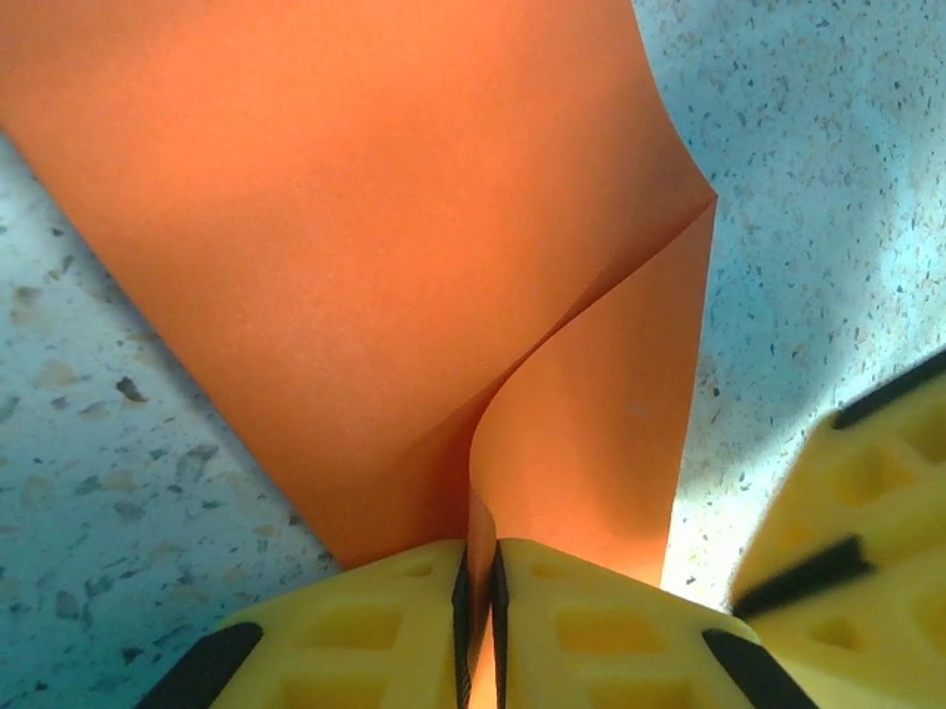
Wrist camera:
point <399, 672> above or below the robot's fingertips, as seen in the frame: Below.
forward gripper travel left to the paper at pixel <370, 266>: 0.012 metres.
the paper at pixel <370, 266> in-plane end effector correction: 0.016 metres left; 0.046 metres up.
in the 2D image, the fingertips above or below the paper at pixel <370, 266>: Below.
